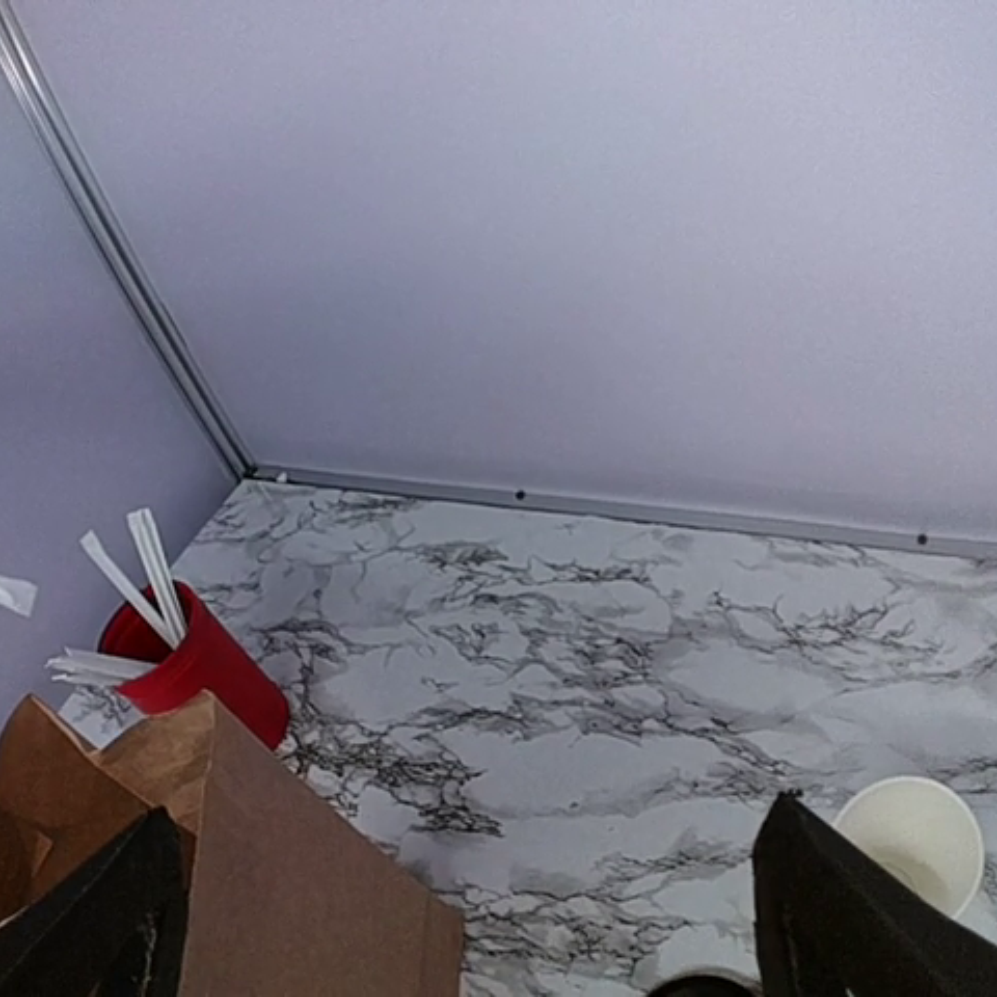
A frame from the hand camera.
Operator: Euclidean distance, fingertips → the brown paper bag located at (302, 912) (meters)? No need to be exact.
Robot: 0.20 m
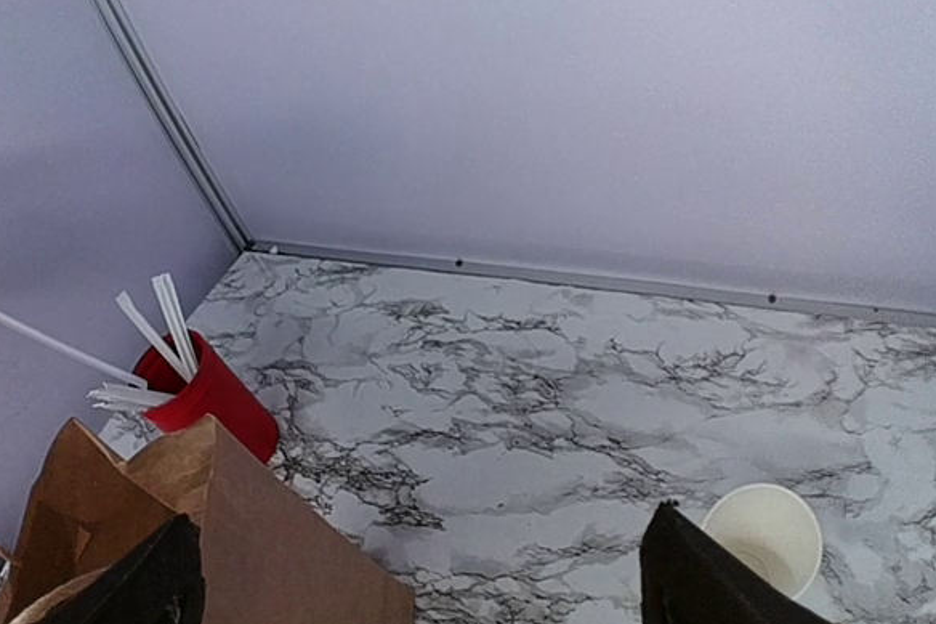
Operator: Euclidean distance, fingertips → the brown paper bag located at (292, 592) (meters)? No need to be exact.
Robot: 0.20 m
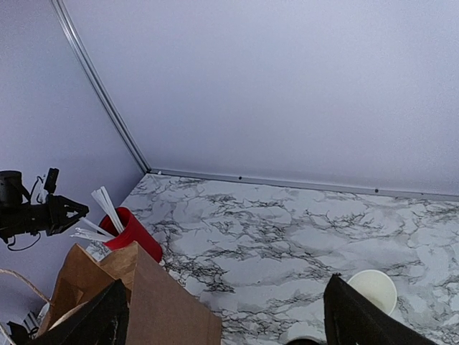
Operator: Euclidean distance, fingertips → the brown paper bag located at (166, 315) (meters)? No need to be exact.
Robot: 0.20 m
